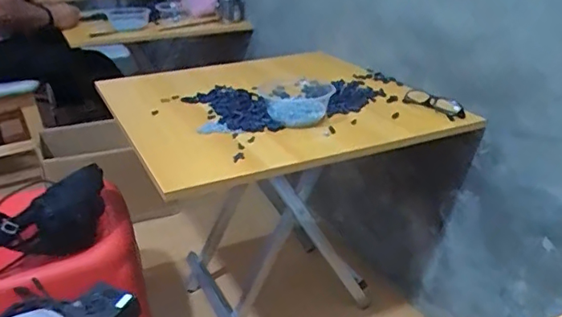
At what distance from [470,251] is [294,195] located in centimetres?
38.1

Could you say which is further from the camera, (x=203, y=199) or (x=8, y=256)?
(x=203, y=199)

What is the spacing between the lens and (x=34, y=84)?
179.9 cm

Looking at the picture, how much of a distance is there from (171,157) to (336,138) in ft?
1.450

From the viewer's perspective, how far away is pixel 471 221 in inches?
41.79

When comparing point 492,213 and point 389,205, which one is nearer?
point 492,213

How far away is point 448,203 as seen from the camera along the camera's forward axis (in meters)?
1.119

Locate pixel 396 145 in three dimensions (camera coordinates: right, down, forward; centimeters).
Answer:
(19.4, -2.2, 89.6)

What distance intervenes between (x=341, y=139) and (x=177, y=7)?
1.392m

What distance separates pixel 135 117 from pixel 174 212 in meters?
0.614

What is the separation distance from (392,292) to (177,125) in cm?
64.4

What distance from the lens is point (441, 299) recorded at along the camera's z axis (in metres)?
1.210

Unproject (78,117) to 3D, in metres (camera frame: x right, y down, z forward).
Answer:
(-0.752, -0.150, 1.974)

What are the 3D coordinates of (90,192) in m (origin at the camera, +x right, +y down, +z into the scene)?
(-0.363, 0.065, 1.013)

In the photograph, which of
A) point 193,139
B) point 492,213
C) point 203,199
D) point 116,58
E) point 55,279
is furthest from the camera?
point 116,58

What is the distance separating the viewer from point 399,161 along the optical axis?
1.228m

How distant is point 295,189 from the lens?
106.7 centimetres

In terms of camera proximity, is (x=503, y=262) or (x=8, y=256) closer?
(x=8, y=256)

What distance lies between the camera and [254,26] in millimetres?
2038

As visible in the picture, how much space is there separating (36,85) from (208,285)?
3.132 feet

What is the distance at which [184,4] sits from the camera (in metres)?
2.088

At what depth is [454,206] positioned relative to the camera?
3.591ft

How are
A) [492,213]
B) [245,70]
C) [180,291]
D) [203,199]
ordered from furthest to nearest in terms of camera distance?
[203,199], [180,291], [245,70], [492,213]
